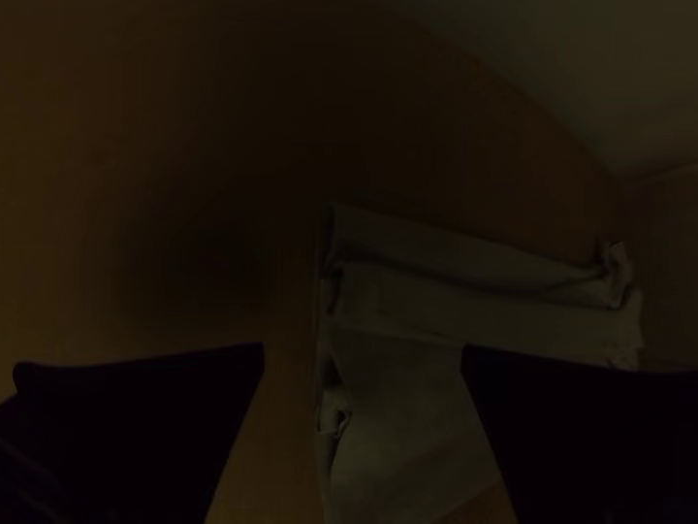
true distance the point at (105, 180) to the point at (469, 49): 0.397 meters.
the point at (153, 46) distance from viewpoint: 0.138 meters.
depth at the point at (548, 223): 0.331 meters.
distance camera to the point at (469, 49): 0.329 meters.
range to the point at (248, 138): 0.162 meters.
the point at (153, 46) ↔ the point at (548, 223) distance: 0.397 meters.
